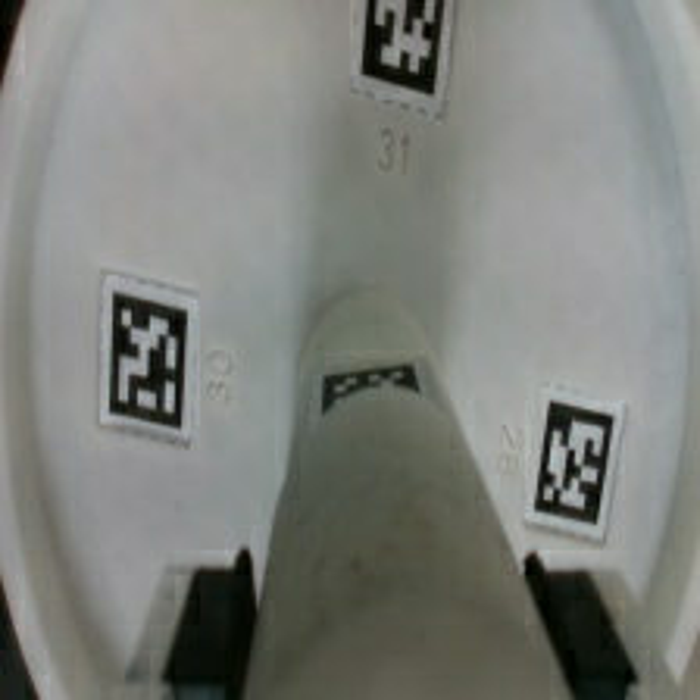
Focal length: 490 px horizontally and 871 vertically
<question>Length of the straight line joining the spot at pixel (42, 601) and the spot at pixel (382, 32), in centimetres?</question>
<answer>Roughly 12.8 centimetres in a straight line.</answer>
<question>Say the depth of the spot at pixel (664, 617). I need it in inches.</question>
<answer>Roughly 6.0 inches from the viewpoint.</answer>
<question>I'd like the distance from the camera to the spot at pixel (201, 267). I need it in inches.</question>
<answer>About 5.4 inches.</answer>
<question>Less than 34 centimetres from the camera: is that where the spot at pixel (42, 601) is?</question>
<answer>yes</answer>
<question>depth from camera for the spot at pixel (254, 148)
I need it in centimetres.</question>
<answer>It's about 13.3 centimetres away.</answer>
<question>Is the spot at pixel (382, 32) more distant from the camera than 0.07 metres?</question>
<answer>yes</answer>
